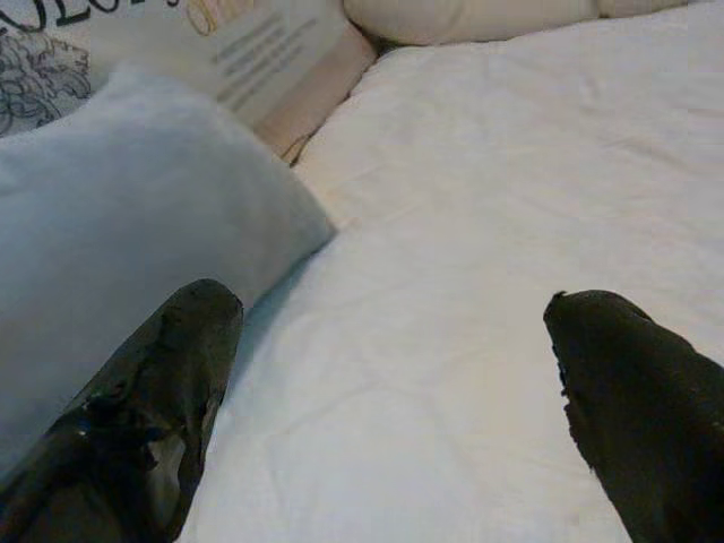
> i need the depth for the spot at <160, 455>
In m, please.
0.063 m
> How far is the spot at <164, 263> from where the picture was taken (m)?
0.294 m
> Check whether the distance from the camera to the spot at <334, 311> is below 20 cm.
no
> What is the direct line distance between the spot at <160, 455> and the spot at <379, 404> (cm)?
27.2 cm
